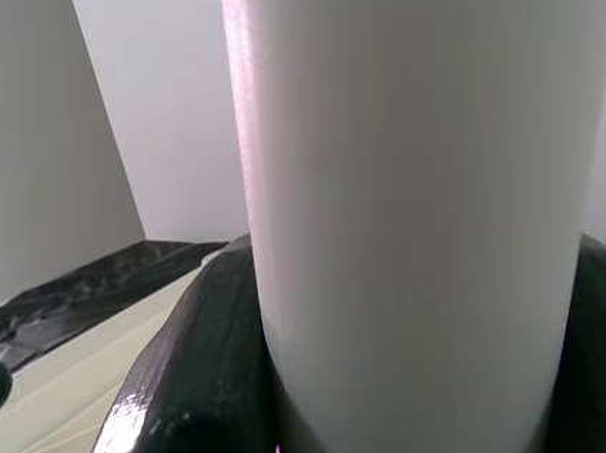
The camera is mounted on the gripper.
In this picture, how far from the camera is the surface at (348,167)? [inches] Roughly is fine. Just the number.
2
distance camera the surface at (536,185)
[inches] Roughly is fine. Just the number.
2
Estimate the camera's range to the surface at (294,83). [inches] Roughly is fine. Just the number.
2
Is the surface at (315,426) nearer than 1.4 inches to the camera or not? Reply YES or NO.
NO
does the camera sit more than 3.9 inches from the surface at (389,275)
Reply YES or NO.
NO
